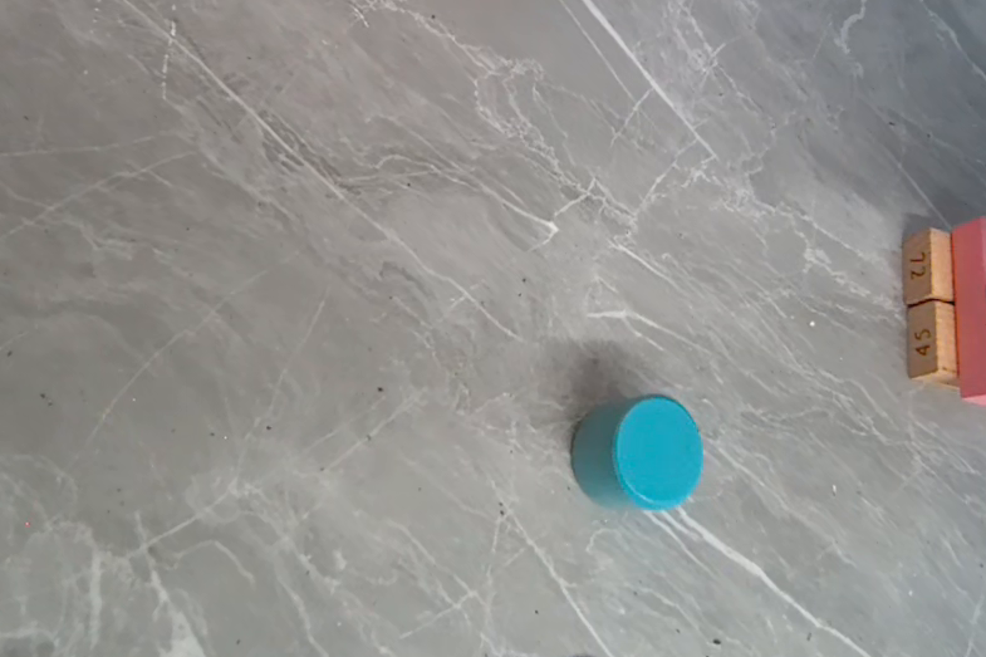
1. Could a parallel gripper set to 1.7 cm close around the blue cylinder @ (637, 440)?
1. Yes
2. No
2.
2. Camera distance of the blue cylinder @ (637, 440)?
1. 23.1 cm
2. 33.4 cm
1.
